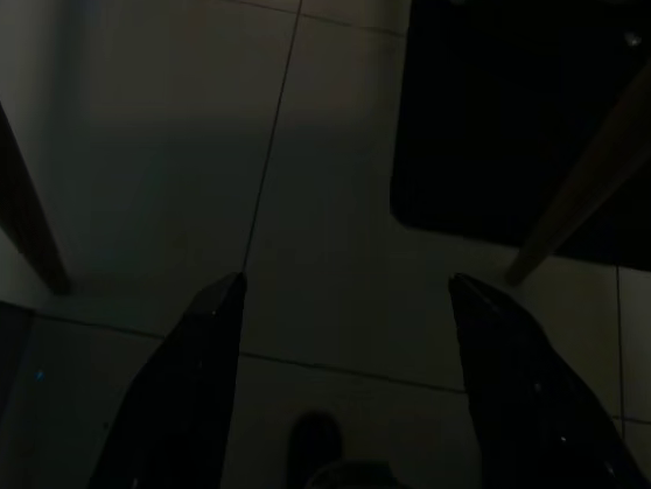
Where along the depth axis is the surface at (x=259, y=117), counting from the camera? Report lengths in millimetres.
I'd say 808 mm.
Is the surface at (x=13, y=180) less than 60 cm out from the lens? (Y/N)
Y.
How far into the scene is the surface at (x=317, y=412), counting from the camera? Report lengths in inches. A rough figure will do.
I'd say 27 in.
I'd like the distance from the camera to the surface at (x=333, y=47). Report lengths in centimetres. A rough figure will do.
Approximately 86 cm.
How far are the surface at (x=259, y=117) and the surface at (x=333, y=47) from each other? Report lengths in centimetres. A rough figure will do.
Around 20 cm, point to point.
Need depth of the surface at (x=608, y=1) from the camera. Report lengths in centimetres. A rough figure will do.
Roughly 96 cm from the viewpoint.
